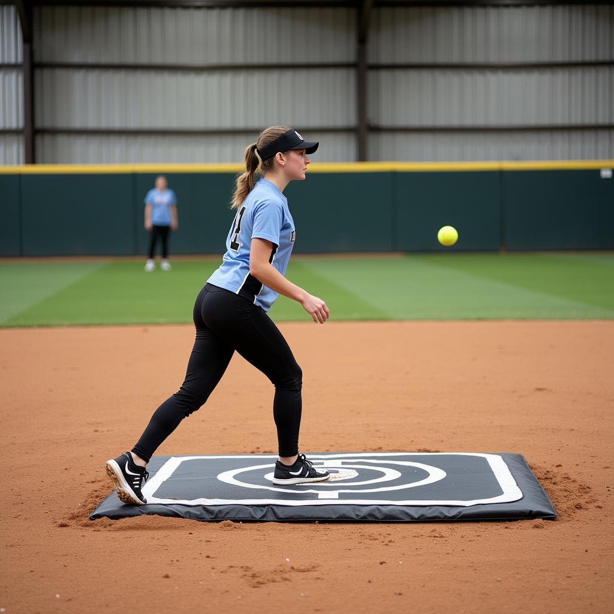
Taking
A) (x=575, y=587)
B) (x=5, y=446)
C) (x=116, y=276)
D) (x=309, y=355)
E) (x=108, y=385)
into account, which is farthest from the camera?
(x=116, y=276)

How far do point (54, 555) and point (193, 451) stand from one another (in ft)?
6.67

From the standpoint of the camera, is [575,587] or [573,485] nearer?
[575,587]

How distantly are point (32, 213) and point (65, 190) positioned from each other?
46.0 inches

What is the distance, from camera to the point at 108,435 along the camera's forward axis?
6.48 metres

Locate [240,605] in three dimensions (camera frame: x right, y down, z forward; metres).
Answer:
(-0.26, 1.18, 3.46)

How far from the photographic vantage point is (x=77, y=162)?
89.8 ft

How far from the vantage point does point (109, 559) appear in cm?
400

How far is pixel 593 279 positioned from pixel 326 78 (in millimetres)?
12610

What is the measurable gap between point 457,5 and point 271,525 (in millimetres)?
25804

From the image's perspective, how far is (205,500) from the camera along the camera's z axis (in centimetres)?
473

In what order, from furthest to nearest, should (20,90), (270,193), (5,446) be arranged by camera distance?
1. (20,90)
2. (5,446)
3. (270,193)

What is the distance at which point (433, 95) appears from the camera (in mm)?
27688

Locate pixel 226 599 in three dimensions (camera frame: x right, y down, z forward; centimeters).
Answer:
(-32, 117, 351)

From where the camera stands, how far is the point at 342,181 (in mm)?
26047

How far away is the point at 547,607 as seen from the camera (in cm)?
342

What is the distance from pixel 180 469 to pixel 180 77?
2380 centimetres

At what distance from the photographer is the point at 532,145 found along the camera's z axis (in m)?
27.9

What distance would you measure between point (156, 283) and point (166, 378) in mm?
10171

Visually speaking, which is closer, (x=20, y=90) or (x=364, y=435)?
(x=364, y=435)

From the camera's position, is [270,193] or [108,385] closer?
[270,193]

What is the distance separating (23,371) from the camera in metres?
9.12

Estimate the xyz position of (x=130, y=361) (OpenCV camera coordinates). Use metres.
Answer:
(-1.94, 0.60, 9.64)
